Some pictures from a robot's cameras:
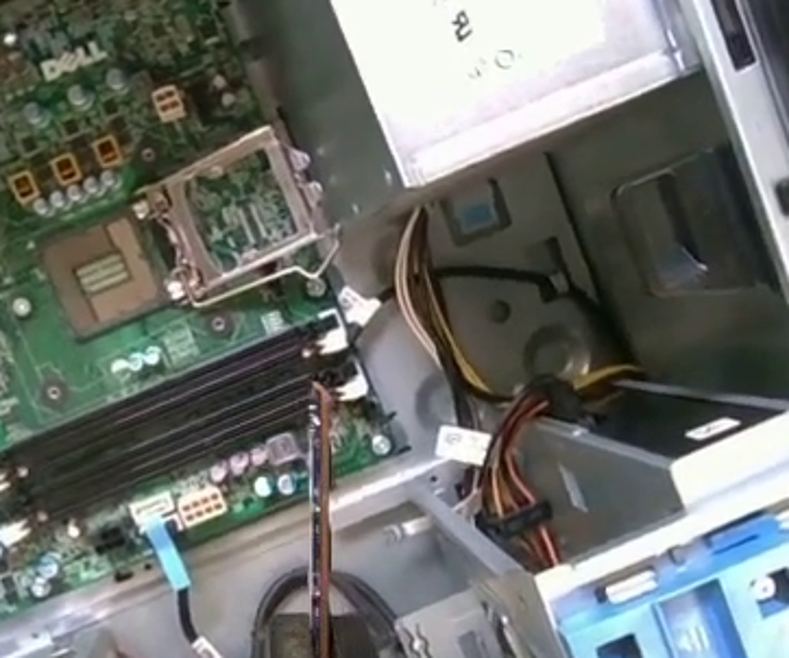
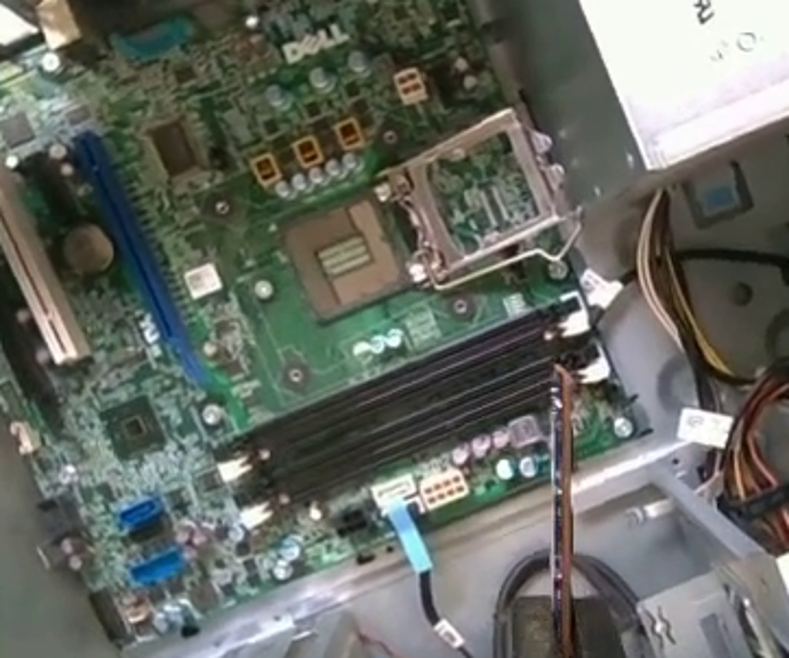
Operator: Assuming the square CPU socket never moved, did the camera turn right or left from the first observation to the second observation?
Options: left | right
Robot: left
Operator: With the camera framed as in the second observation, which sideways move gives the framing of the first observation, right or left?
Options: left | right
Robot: right
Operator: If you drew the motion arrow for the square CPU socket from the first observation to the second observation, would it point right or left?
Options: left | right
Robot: right
